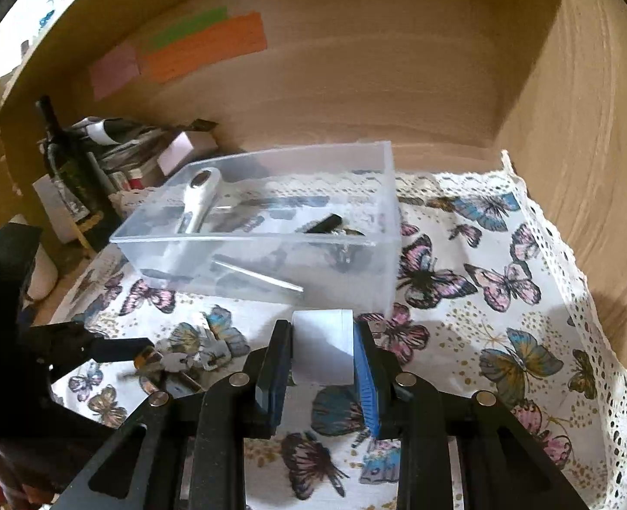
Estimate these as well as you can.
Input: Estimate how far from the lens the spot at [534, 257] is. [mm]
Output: approximately 195 mm
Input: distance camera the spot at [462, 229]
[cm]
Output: approximately 24.2 cm
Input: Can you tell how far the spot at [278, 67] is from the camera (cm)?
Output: approximately 30.3 cm
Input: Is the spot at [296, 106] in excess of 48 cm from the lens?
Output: no
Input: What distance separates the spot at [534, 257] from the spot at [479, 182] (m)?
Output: approximately 0.123 m
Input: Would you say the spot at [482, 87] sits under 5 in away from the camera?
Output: no
